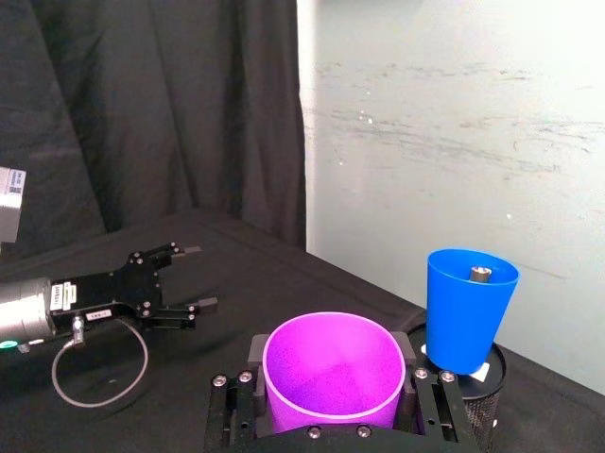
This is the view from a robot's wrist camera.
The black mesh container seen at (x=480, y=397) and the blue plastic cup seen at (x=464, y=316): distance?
0.06 m
